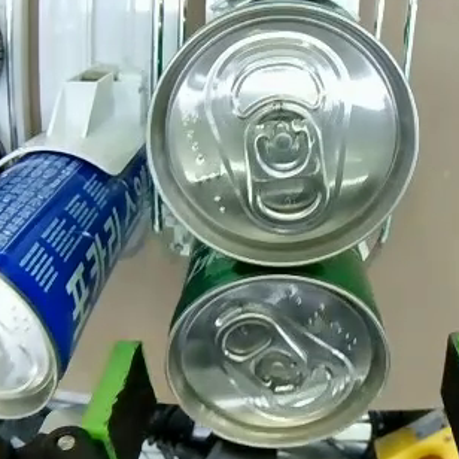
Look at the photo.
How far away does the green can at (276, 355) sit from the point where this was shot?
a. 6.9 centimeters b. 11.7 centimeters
b. 11.7 centimeters
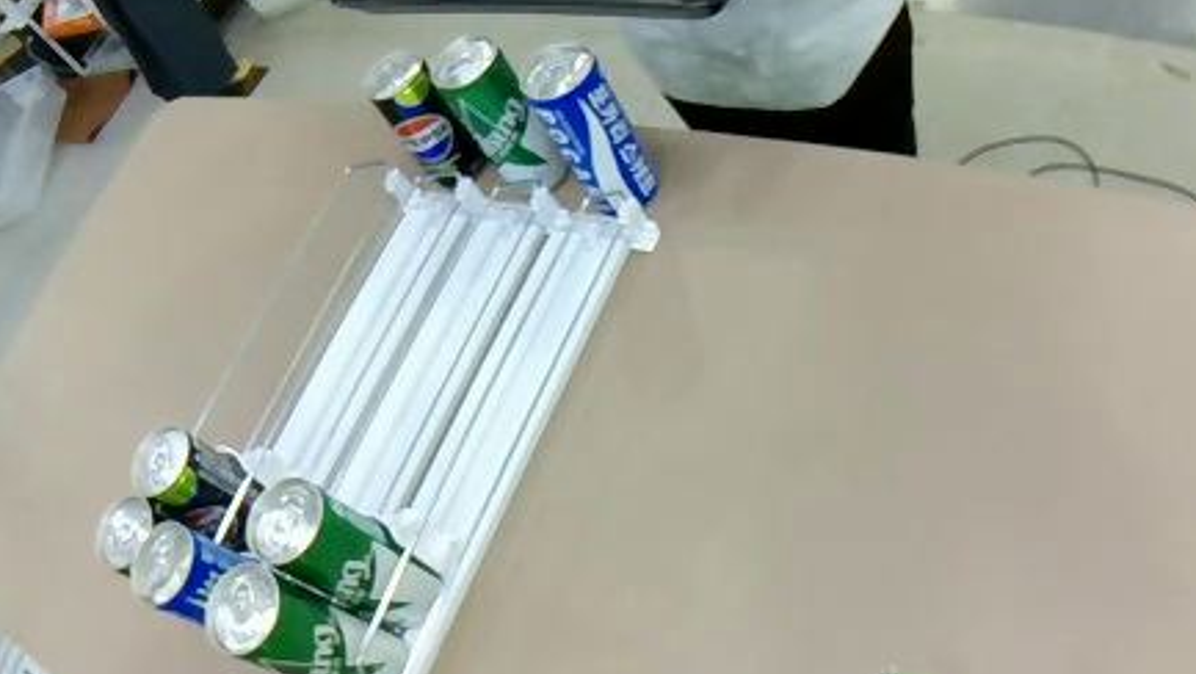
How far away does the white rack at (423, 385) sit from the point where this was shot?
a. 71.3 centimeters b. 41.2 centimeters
a. 71.3 centimeters
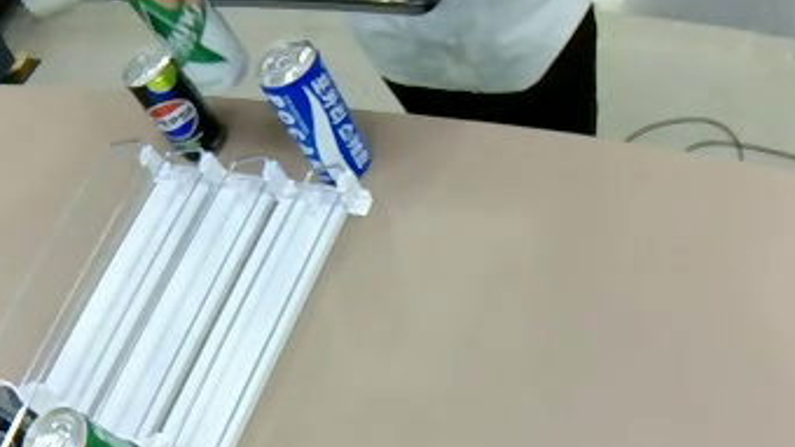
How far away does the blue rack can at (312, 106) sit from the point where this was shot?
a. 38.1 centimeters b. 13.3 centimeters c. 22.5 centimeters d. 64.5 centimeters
d. 64.5 centimeters
